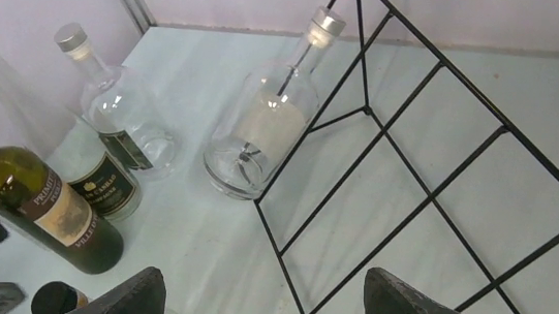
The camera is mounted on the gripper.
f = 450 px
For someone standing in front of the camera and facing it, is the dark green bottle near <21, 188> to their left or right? right
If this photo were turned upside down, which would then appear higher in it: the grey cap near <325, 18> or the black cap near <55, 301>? the black cap
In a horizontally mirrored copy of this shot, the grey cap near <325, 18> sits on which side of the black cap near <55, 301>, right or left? left
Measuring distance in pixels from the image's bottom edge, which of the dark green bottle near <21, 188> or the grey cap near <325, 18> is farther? the grey cap
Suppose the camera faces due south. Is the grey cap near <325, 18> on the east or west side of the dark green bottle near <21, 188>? west
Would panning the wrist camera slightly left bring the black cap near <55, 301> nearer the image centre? yes
